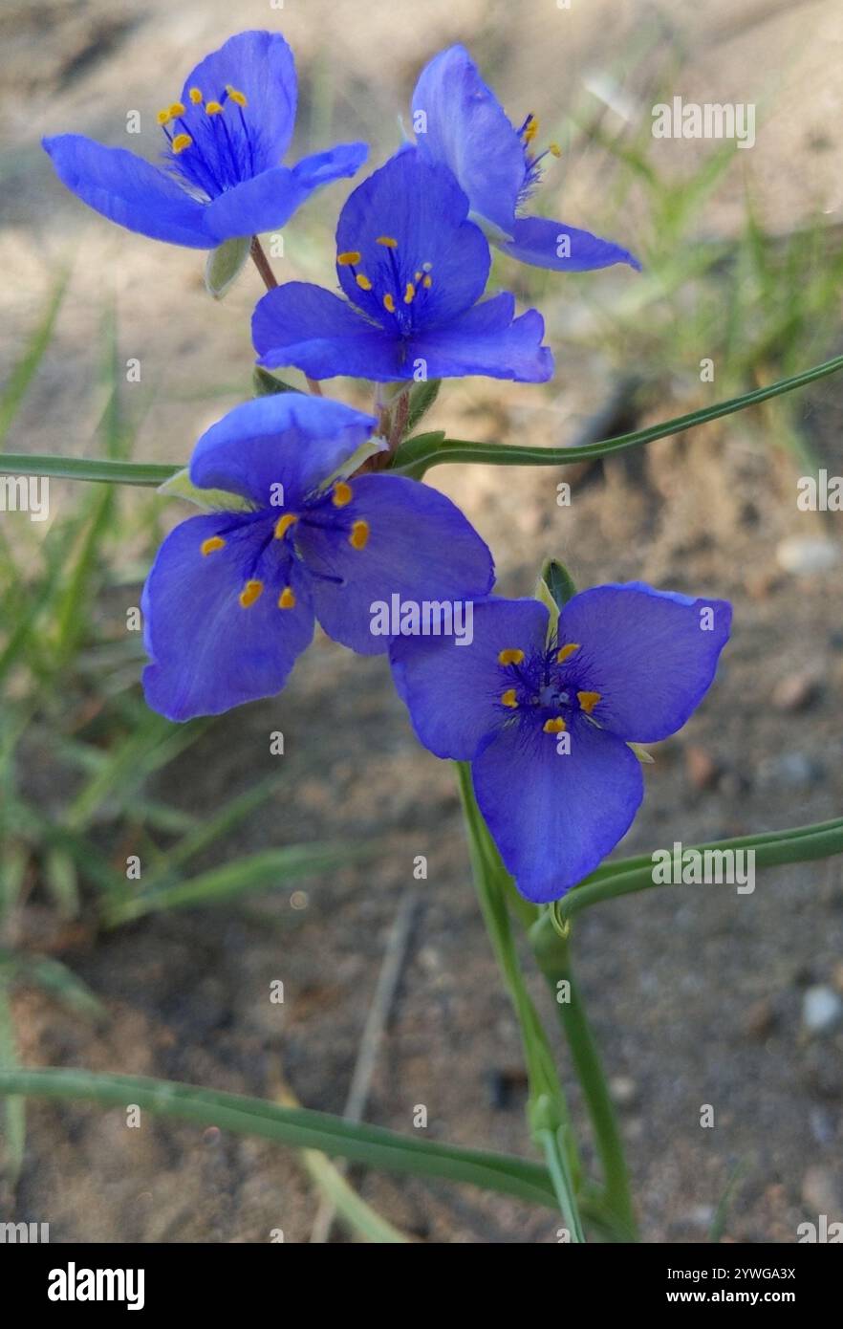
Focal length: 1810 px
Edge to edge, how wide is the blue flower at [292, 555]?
3.3 cm.

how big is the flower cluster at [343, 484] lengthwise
9.4 cm.

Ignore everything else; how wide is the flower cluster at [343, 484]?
5.9 cm.

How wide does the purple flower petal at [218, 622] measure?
1.7 cm.

